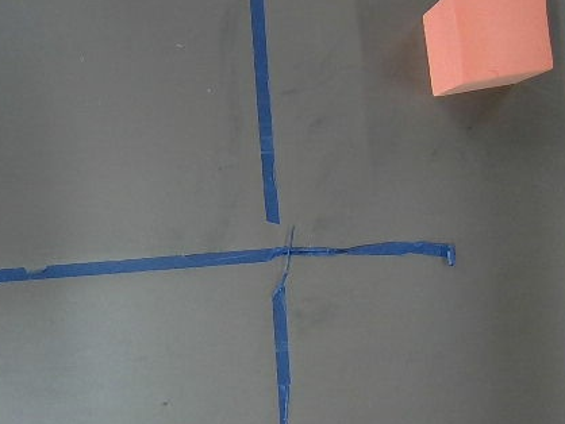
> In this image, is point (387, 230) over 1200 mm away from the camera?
no
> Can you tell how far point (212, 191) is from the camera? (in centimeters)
Somewhere near 47.1 cm.
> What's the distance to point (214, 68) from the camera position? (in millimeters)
It's 468 mm away.
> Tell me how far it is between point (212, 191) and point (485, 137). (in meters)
Roughly 0.208 m in a straight line.
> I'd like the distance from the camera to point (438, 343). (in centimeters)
It's 48.6 cm away.
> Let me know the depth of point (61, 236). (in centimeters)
I'd say 46.5 cm.
